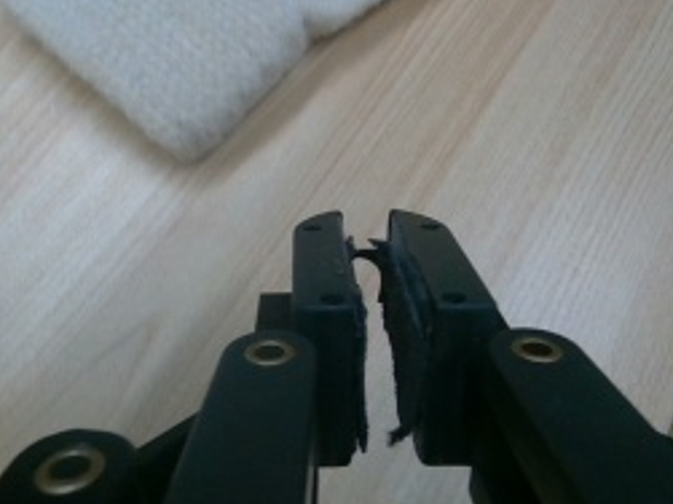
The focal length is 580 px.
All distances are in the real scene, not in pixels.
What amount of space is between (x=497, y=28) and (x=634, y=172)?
62 millimetres

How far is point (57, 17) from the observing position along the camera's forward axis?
152 mm

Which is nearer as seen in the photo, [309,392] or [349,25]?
[309,392]

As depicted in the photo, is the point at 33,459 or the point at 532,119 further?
the point at 532,119

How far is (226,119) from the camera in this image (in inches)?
6.03

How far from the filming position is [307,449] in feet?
0.20

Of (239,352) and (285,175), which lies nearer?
(239,352)

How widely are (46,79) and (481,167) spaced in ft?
0.41

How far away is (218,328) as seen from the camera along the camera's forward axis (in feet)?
0.48

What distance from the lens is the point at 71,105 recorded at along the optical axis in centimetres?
16.1

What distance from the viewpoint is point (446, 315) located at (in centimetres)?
8.1

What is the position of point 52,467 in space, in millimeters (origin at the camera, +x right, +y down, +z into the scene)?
(-30, 22, 59)

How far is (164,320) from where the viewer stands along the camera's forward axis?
14.4cm

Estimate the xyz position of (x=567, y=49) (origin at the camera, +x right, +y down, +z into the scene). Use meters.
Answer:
(0.073, -0.064, 0.187)

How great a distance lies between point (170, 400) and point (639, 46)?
0.588ft

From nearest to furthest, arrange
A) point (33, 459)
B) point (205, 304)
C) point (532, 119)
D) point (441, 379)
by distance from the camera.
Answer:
point (33, 459)
point (441, 379)
point (205, 304)
point (532, 119)

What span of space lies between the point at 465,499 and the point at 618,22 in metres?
0.16

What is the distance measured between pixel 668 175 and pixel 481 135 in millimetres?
58

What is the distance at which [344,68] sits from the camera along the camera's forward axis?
0.17 metres

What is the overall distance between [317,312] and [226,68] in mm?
93

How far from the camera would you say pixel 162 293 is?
0.481ft

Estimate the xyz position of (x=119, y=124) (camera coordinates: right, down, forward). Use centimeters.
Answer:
(-6.0, -3.5, 16.1)

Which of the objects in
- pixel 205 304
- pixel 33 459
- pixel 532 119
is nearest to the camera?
pixel 33 459
